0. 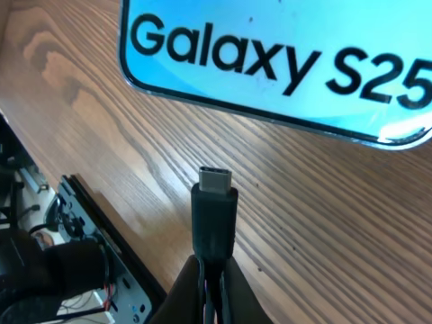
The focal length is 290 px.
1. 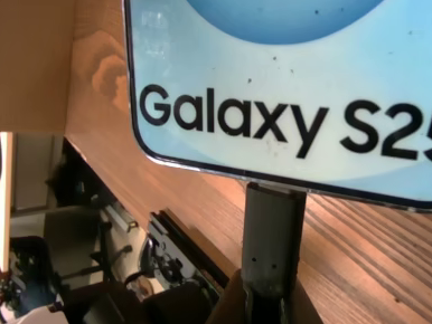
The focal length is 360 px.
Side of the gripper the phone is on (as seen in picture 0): right
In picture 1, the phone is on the right.
